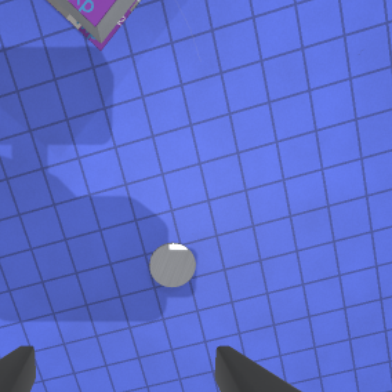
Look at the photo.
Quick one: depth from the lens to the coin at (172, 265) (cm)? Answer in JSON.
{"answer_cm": 14.9}

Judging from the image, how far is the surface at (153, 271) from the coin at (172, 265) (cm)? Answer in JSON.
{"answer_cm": 0.9}

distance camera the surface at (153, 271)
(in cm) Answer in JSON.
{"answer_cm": 14.7}

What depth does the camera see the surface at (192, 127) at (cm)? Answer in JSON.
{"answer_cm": 14.6}

